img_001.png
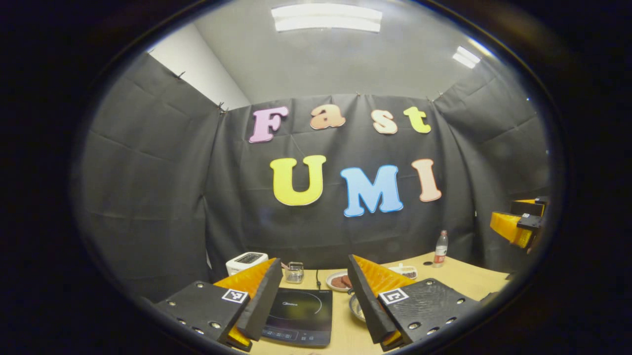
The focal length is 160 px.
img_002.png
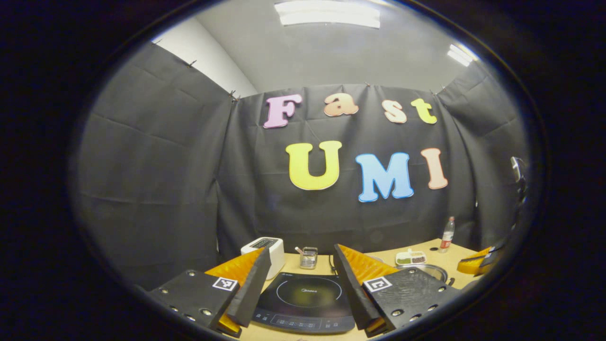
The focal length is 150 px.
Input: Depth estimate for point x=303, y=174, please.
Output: 92.6 centimeters
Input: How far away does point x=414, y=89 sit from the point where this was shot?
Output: 90.4 centimeters
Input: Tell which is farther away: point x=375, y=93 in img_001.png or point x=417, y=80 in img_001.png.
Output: Point x=417, y=80 in img_001.png
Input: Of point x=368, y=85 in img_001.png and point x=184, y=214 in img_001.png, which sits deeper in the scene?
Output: Point x=368, y=85 in img_001.png
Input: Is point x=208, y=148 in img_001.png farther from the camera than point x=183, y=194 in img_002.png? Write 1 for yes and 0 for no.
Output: 1
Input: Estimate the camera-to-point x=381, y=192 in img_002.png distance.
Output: 83.0 centimeters
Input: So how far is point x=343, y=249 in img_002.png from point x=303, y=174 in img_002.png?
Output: 79.4 centimeters
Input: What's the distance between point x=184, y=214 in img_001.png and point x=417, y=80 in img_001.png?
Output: 337.1 centimeters
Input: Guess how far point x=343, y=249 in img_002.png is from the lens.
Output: 13.9 centimeters
